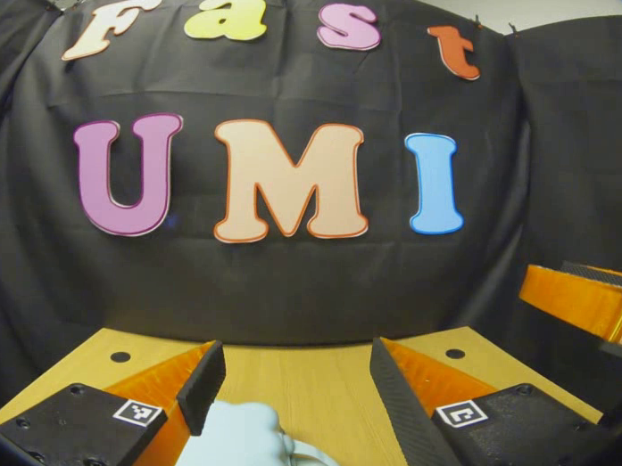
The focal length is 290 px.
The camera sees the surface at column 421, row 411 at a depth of 7.0 cm.
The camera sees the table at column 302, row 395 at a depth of 49.2 cm.
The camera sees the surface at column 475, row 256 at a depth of 75.4 cm.
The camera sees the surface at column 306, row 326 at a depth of 69.5 cm.
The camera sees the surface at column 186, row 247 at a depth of 59.3 cm.
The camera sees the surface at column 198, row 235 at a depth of 59.4 cm.
